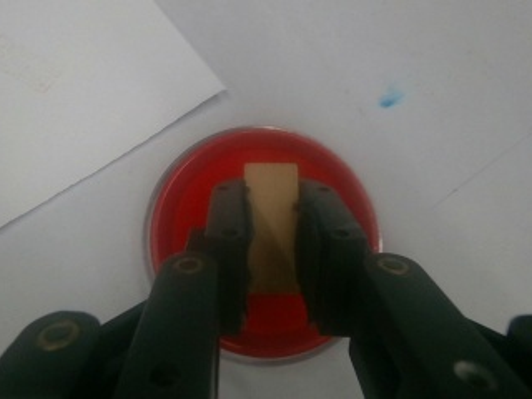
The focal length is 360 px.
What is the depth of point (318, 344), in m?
0.11
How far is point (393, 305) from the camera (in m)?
0.06
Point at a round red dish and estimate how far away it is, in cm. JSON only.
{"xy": [278, 336], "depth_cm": 11.2}
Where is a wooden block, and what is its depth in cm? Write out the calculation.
Pixel: (271, 178)
Opposite edges: (271, 163), (271, 291)
Apparent size = 291 - 163 = 128 px
True size: about 3.4 cm
Distance from the camera = focal length * true size / apparent size = 360 * 3.4 / 128 = 9.6 cm
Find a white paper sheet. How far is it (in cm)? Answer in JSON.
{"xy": [37, 85], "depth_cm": 14.1}
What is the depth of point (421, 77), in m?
0.16
